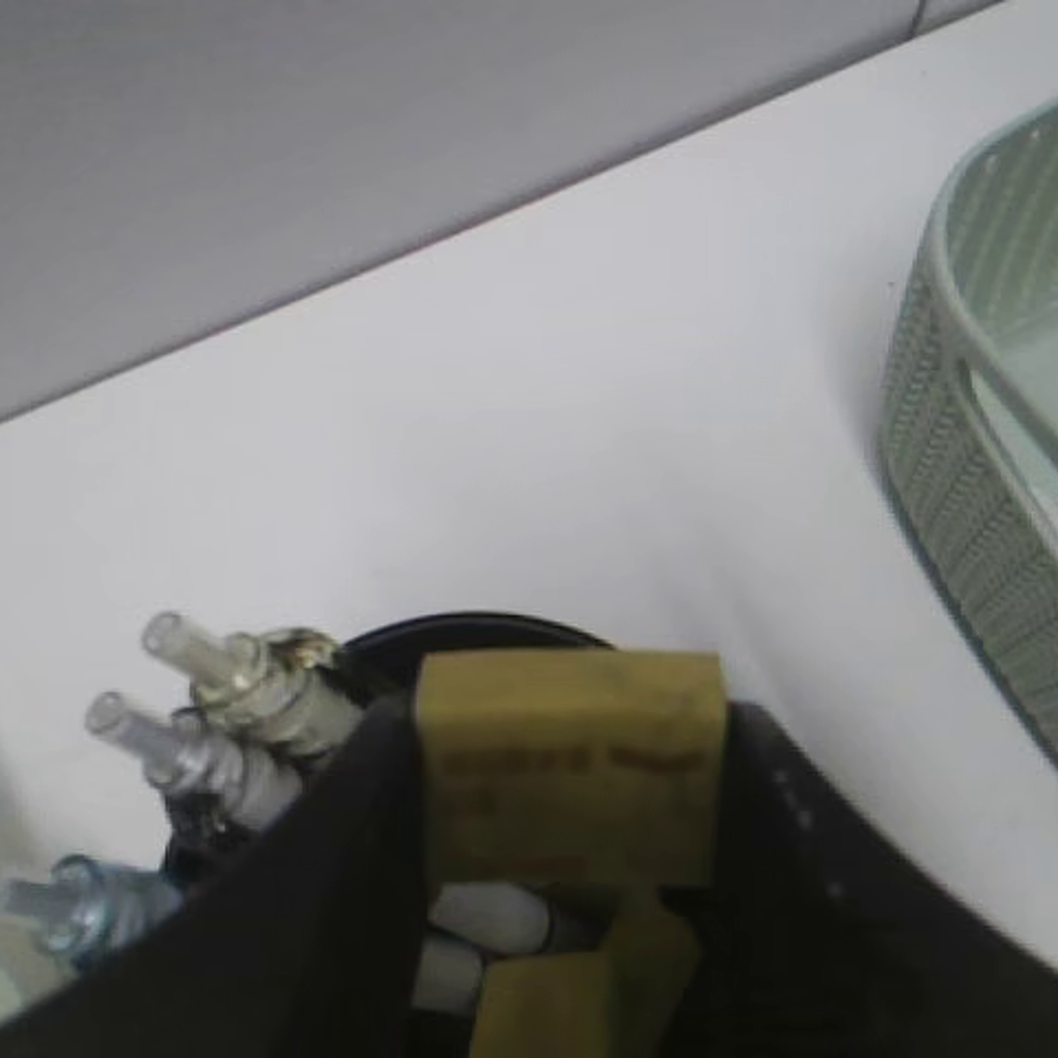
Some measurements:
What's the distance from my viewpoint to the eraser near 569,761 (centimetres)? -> 10.8cm
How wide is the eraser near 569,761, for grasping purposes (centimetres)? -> 3.0cm
